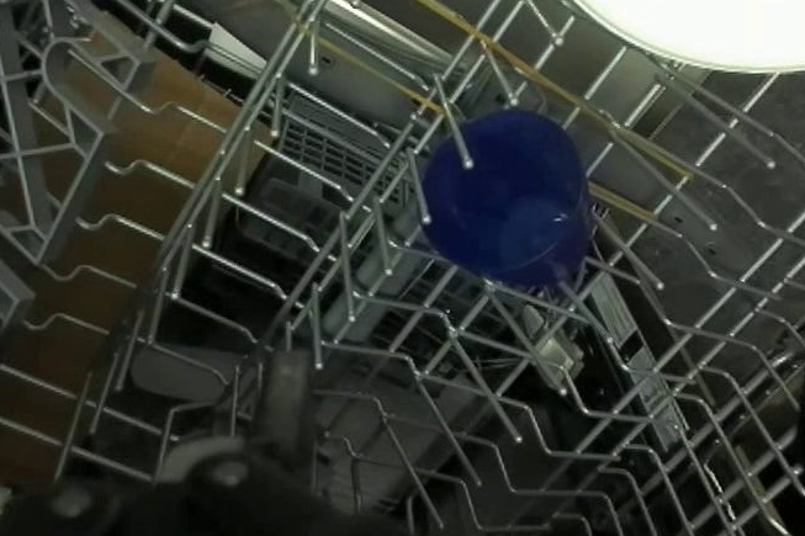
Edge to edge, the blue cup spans 0.076 metres.
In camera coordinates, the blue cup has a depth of 0.411 metres.
